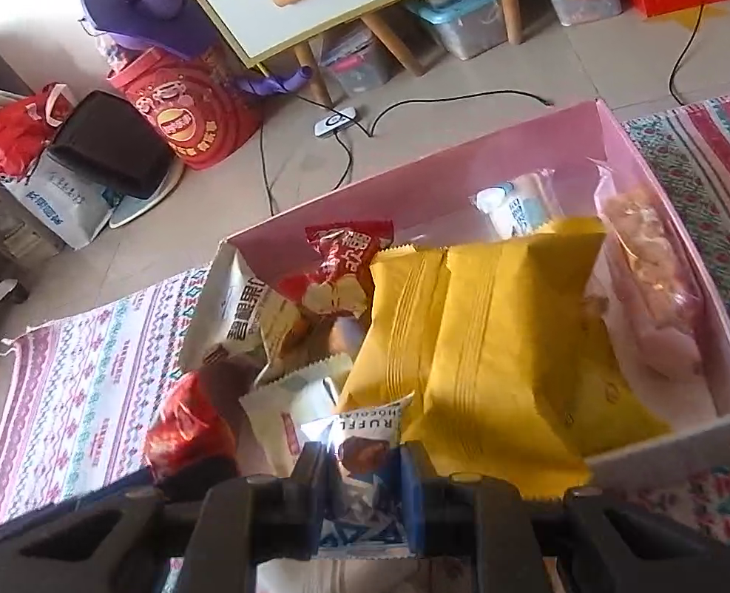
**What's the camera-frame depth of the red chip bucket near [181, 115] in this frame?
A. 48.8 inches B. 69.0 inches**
A

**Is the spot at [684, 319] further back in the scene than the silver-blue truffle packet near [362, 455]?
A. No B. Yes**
B

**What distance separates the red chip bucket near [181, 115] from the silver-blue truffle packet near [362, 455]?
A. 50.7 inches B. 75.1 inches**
A

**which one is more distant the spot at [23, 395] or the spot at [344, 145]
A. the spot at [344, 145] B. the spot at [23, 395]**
A

